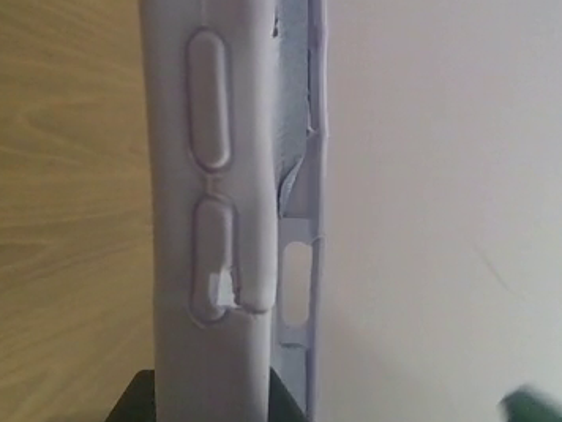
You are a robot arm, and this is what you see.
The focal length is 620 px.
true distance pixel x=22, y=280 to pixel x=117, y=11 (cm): 22
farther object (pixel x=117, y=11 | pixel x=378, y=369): pixel x=378, y=369
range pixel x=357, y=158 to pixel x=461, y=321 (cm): 24
